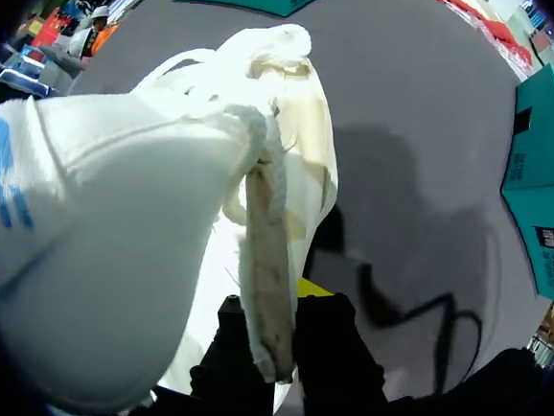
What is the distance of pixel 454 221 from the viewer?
0.166 metres

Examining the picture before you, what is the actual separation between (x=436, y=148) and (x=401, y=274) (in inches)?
5.81

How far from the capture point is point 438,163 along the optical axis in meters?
0.170

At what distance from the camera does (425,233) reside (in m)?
0.174

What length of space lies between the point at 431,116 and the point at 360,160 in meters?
0.116

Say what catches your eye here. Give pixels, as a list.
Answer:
- white shoe [120, 222]

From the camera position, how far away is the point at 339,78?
189 mm

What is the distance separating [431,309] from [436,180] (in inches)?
6.10

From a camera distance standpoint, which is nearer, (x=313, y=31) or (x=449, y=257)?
(x=449, y=257)

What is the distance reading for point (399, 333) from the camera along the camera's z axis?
0.178 metres

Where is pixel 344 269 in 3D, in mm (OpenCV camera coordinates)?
(68, 63, 191)

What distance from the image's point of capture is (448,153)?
0.167 m

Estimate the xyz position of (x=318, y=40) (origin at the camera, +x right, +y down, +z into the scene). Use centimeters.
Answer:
(5.2, -21.5, 19.2)

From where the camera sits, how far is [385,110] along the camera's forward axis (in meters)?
0.180

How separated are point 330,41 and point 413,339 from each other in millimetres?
398

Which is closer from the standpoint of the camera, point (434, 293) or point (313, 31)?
point (434, 293)

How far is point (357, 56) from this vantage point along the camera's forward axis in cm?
18.4
